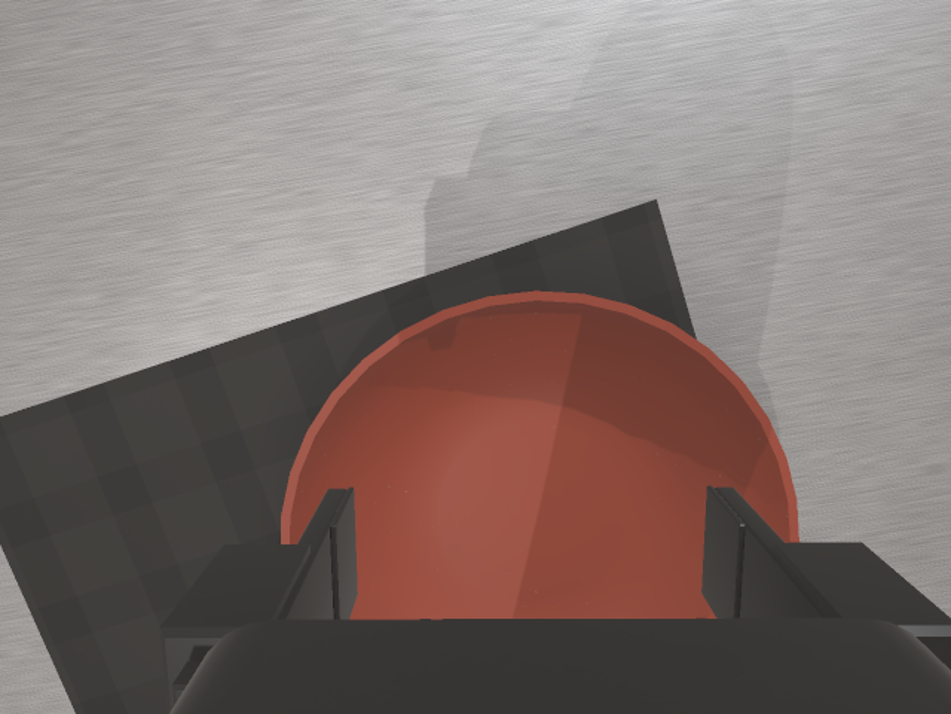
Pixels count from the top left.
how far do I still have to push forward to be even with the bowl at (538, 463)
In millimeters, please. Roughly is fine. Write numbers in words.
One hundred twenty-four millimetres
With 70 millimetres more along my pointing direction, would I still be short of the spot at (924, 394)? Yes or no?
Yes
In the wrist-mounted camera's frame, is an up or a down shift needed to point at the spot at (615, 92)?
Up
